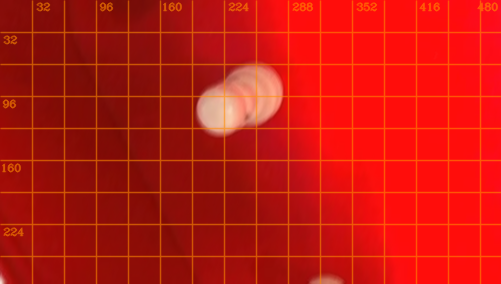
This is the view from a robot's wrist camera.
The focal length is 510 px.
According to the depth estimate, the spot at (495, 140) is 0.12 m from the camera.
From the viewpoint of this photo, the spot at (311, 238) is 0.15 m away.
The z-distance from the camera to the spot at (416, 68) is 0.12 m.
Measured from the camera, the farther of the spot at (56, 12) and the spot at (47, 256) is the spot at (56, 12).
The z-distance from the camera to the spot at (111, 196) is 0.15 m.
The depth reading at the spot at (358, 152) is 0.14 m.
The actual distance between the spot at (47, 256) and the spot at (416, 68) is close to 0.10 m.
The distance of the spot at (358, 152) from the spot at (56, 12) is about 0.09 m.
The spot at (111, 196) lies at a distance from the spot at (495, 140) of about 0.11 m.
